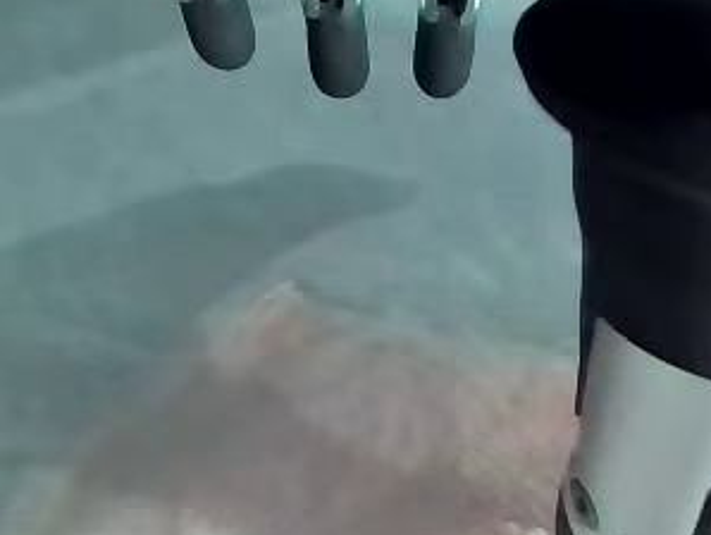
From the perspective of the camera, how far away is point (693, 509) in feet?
0.29

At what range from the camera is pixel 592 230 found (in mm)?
70

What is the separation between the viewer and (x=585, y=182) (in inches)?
2.62

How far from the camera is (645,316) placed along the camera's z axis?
0.230ft

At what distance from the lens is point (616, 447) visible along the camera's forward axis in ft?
0.29

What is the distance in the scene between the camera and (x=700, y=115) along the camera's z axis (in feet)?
0.17

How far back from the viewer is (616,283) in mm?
71

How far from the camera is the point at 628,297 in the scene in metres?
0.07
